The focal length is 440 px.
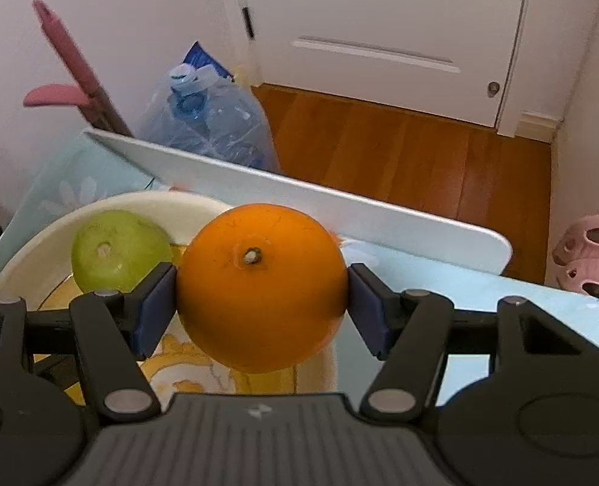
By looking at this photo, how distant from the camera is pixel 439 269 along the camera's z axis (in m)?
0.237

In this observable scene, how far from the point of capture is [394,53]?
1.142 meters

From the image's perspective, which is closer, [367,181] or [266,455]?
[266,455]

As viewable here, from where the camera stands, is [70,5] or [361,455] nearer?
[361,455]

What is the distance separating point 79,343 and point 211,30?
1.279 meters

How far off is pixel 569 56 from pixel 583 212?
1.377 ft

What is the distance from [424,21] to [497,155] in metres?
0.444

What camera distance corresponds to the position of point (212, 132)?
81.0 cm

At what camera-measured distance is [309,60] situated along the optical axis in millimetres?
1277

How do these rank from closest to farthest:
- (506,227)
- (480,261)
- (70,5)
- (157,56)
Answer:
(480,261)
(70,5)
(157,56)
(506,227)

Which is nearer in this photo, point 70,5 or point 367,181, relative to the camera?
point 70,5

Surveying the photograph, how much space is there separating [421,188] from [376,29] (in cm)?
44.8

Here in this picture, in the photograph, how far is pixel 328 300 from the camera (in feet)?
0.418

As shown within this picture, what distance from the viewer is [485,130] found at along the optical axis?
1251 millimetres

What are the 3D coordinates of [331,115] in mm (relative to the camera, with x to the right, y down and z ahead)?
(101, -391, 1339)

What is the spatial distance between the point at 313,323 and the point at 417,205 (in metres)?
1.085

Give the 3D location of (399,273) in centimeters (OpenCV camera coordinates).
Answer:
(5.4, 1.8, 24.0)

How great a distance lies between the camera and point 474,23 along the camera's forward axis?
962 millimetres

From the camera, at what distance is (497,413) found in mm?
57

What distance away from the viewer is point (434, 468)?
0.161ft

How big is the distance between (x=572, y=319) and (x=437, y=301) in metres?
0.169

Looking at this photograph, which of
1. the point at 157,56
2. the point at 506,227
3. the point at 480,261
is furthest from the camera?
the point at 506,227

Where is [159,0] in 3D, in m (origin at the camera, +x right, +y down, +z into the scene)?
(-0.332, -0.572, 0.918)
